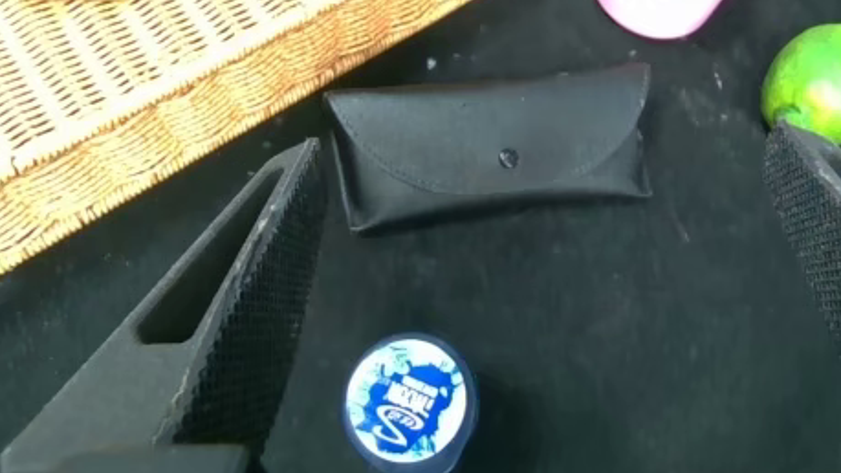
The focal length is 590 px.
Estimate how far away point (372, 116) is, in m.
0.294
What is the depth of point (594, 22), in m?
0.374
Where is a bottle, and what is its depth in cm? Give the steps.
Location: (411, 406)
Endpoints: (350, 375), (471, 436)
Size in the image = sqrt((471 - 350)^2 + (436 - 375)^2) = 136 px
Real size: about 4.7 cm
Depth = focal length * real size / size in the image = 590 * 4.7 / 136 = 20.4 cm
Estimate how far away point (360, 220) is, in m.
0.299
